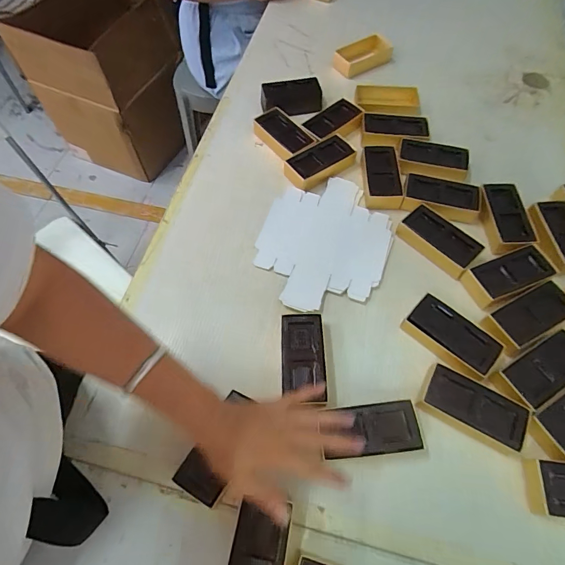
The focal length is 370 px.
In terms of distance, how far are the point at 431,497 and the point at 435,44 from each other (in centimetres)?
119.7

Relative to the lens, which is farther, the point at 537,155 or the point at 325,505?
the point at 537,155

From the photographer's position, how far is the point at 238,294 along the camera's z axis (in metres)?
0.530

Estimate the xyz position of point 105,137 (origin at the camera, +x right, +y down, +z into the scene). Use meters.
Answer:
(-0.684, -0.562, 1.412)

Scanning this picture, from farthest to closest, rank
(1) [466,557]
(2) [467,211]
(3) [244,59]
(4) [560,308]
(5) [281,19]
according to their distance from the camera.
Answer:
(5) [281,19] → (3) [244,59] → (2) [467,211] → (4) [560,308] → (1) [466,557]

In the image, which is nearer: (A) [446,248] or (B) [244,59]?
(A) [446,248]

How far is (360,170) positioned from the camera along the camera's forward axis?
0.641 meters

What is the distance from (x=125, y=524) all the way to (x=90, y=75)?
1.307 m

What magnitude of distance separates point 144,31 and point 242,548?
5.109 ft

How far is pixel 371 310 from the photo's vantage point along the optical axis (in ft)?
1.663

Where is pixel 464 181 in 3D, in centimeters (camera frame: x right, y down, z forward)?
(29.1, -16.2, 58.4)

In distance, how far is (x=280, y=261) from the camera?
1.779ft

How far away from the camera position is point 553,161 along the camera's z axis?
696 millimetres

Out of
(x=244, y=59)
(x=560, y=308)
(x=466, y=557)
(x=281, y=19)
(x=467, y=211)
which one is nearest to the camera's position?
(x=466, y=557)

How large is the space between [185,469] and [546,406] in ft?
1.356

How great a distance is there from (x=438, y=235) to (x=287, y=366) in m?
0.303

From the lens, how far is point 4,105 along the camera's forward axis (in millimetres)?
1762

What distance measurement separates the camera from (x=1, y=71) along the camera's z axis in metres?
1.660

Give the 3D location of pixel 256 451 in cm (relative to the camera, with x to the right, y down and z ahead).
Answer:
(-2.4, 15.7, 33.9)

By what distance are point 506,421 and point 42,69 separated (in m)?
1.642

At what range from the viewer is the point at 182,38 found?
1040 mm

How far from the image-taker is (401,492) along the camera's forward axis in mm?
409

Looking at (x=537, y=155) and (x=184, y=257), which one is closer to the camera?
(x=184, y=257)
